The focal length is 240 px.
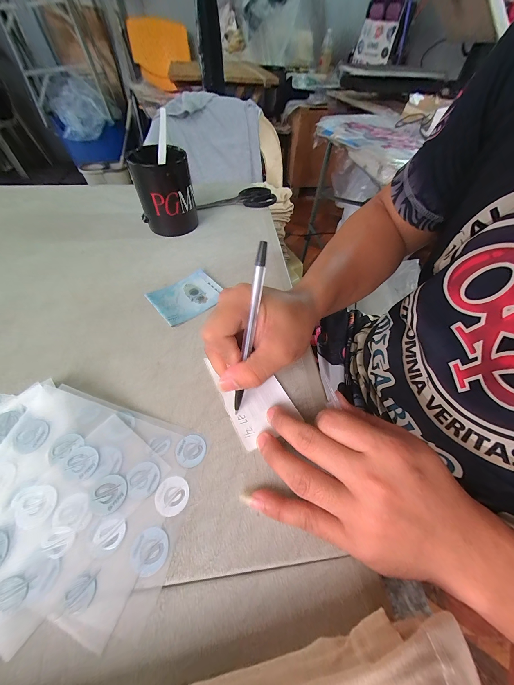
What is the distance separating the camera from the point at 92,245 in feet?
1.157

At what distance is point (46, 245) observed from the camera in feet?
1.142

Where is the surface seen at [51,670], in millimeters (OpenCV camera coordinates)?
(-112, 178, 128)

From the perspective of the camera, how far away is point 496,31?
132.6 cm

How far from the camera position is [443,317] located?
23.8 centimetres

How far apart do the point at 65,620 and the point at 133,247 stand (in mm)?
382

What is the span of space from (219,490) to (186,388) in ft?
0.302

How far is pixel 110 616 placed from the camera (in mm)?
140

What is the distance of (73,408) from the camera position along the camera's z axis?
19.9cm

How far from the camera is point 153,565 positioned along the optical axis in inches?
6.02

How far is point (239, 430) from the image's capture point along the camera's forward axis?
20.4 centimetres

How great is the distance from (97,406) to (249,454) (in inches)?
5.39

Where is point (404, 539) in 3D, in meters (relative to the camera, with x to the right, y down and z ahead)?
(0.087, 0.116, 0.139)

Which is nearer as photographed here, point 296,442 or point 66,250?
point 296,442

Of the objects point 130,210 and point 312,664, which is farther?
point 130,210

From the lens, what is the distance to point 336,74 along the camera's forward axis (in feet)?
6.294

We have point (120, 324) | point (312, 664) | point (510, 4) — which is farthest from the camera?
point (510, 4)

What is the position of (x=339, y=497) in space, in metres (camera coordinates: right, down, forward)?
(0.051, 0.096, 0.146)

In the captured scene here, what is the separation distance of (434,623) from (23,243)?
1.891 feet

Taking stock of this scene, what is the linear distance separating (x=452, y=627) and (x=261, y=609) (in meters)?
0.106

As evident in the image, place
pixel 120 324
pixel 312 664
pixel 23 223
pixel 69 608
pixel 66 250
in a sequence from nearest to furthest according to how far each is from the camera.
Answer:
pixel 312 664
pixel 69 608
pixel 120 324
pixel 66 250
pixel 23 223

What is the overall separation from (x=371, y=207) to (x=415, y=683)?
39.5cm

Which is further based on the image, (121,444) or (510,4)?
(510,4)
